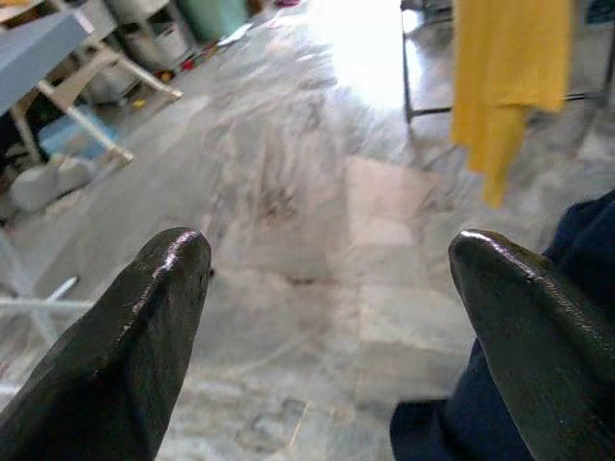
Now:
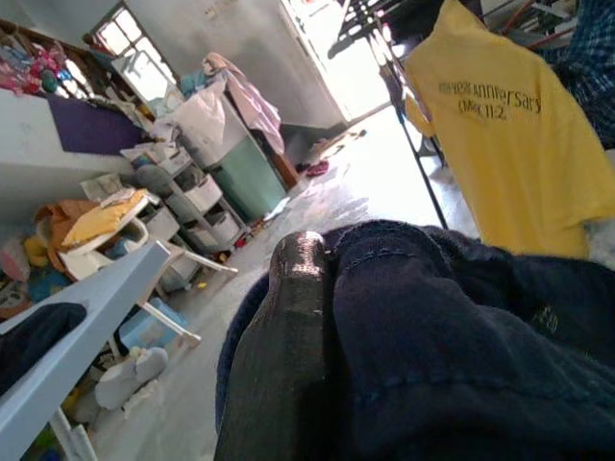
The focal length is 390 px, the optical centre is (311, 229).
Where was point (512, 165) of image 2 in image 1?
[501, 20]
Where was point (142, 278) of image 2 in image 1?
[56, 54]
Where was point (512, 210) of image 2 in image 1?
[482, 76]
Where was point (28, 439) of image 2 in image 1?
out of view
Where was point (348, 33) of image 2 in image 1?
out of view
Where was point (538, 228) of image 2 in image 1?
[500, 99]
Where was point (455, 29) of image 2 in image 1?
out of view
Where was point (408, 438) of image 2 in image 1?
on the gripper
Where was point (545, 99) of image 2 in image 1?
out of view
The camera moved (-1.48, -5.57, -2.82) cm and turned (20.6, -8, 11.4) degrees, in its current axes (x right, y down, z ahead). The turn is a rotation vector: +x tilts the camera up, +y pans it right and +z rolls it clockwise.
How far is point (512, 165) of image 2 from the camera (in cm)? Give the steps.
In image 1: (501, 20)
Lens distortion: small
Corrected for the turn = (501, 20) rotated by (-20.6, 8, -11.4) degrees = (512, 133)
Disparity in y = 133 - 165 = -32 px
Pixels from centre = 133 - 229 = -96 px
Depth = (focal length * move down - pixels from centre * move ahead) / disparity = (390 * (-5.57) - (-96) * (-2.82)) / (-32) = (-2172.3 - 270.72) / (-32) = -2443.02 / (-32) = 76.3 cm
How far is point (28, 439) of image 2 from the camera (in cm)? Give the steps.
In image 1: out of view, so can't triangulate
Depth by eye ~ 50.1 cm
